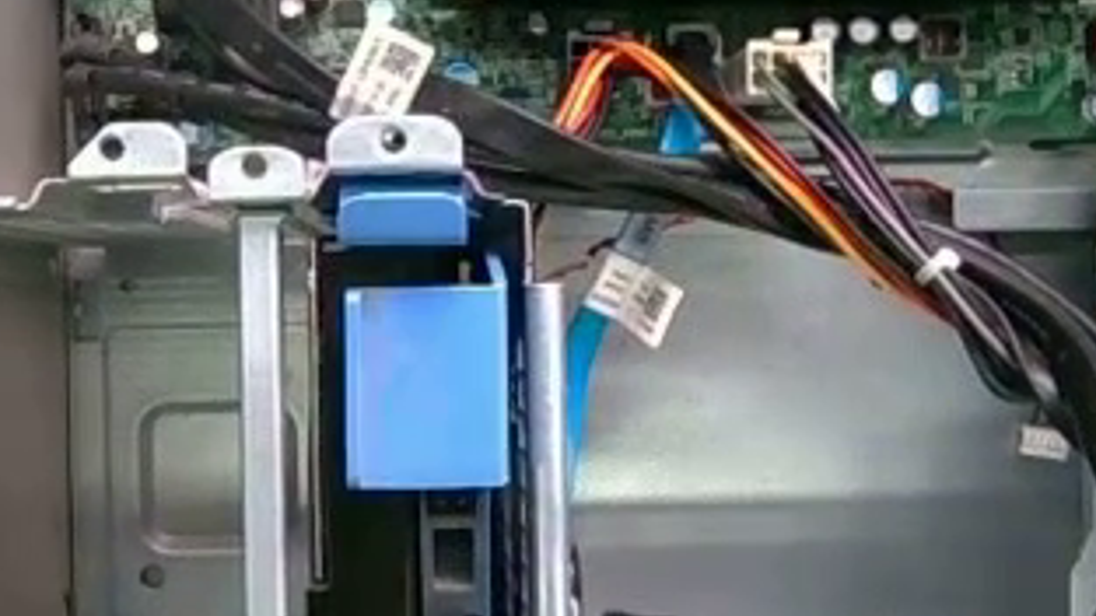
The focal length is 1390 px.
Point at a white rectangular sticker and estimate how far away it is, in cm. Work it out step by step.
Pixel: (632, 295)
Endpoints: (598, 276), (670, 320)
Size in pixels = √((670 − 598)² + (320 − 276)²) = 84 px
Actual size ≈ 1.8 cm
Depth = focal length × actual size ÷ size in pixels = 1390 × 1.8 ÷ 84 = 29.8 cm
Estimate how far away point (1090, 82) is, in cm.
32.2
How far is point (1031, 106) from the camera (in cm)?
32.2
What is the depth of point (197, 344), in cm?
33.2
